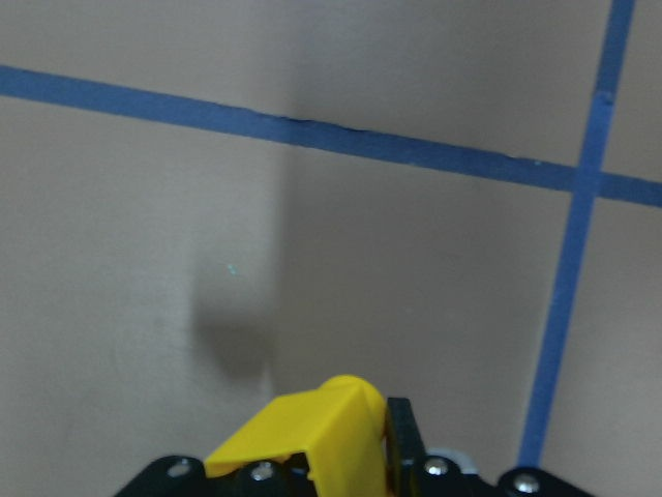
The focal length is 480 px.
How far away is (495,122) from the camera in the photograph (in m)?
0.183

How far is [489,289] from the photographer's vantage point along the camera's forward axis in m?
0.190

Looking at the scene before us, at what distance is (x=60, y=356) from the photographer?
172mm

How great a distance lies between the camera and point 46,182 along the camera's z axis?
16.7 cm

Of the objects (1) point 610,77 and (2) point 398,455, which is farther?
(1) point 610,77

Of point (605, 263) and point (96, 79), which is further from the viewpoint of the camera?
point (605, 263)

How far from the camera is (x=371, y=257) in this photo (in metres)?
0.183

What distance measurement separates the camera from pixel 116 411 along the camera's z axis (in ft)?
0.573

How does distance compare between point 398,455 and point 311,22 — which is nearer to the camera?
point 398,455

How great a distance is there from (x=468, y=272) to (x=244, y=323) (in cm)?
8.8

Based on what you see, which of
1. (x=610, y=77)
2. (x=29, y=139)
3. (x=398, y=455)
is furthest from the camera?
(x=610, y=77)

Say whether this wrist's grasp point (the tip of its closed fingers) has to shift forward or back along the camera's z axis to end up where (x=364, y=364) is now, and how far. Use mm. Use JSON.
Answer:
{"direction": "forward", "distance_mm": 26}

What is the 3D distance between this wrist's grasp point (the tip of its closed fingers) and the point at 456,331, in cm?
5.3

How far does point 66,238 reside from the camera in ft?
0.555

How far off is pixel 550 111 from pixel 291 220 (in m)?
0.108

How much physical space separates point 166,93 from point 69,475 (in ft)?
0.470

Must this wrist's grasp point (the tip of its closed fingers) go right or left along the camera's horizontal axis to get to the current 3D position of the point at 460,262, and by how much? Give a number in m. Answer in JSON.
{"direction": "right", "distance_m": 0.037}

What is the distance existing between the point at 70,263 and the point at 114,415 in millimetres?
57

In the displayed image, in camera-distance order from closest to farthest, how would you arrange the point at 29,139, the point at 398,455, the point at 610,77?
the point at 398,455, the point at 29,139, the point at 610,77

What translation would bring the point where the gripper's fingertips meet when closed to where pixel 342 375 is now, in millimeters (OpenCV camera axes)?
(-9, -10, 24)

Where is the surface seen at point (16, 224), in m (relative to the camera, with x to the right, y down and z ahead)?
(-0.111, -0.009, 0.167)

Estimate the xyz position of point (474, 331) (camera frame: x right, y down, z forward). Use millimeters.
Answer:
(56, 32, 191)

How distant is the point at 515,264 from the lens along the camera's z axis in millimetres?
190

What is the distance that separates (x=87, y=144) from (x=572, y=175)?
0.182 m

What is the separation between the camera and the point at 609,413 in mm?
202

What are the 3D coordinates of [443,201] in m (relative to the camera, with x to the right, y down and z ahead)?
(0.042, -0.019, 0.184)

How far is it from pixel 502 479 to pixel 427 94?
13.2 cm
